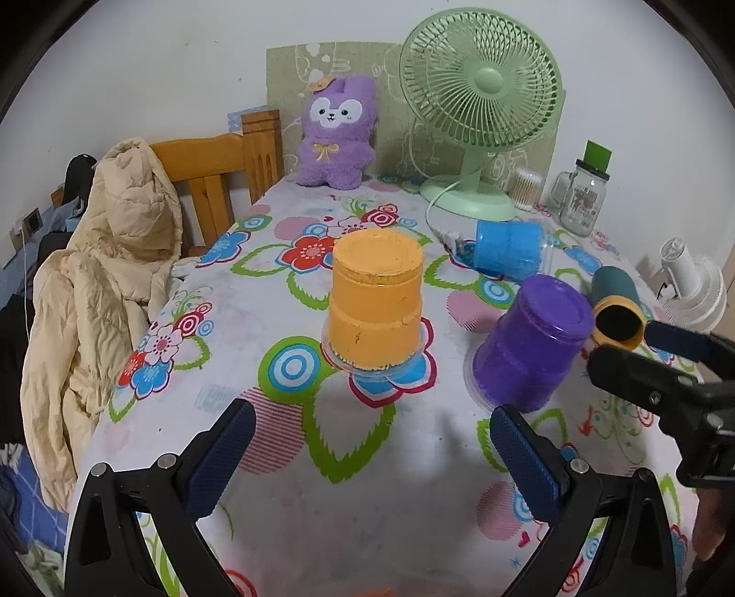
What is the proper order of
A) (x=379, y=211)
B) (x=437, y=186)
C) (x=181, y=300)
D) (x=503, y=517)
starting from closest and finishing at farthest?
1. (x=503, y=517)
2. (x=181, y=300)
3. (x=379, y=211)
4. (x=437, y=186)

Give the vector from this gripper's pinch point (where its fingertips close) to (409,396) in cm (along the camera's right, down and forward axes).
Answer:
(2.7, 1.6, 5.4)

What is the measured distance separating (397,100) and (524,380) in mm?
523

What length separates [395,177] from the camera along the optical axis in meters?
0.517

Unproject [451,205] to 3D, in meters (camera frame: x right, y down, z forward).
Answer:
(0.127, -0.180, 0.405)

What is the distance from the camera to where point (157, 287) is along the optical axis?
1.343 feet

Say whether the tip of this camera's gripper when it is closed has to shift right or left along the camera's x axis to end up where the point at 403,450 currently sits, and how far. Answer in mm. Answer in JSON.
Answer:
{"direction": "right", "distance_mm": 20}

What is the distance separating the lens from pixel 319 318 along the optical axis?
0.231 metres

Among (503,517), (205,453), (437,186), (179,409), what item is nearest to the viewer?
(205,453)

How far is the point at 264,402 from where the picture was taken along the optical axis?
17.4 centimetres

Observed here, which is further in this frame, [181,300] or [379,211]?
[379,211]

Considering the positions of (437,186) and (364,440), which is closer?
(364,440)

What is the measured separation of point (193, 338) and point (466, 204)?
0.406 meters

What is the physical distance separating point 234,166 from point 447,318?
0.528 m

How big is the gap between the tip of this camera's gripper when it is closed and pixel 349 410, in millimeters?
52

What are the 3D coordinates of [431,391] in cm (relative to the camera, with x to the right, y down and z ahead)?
(4.2, 4.9, 18.7)

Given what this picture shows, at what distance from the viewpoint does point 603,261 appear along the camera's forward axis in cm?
35.9

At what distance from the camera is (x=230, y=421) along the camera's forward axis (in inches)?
3.53

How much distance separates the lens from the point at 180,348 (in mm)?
198

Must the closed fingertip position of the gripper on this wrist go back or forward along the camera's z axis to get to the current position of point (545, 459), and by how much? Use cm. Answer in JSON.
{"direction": "back", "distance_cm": 6.2}

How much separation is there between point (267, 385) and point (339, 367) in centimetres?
5.3

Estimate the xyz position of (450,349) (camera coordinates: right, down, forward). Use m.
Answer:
(0.063, 0.023, 0.215)

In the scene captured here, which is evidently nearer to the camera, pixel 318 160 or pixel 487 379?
pixel 487 379

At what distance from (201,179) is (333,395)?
1.963 feet

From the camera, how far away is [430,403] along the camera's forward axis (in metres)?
0.181

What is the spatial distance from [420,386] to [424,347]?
0.120 ft

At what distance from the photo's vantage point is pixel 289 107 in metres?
0.425
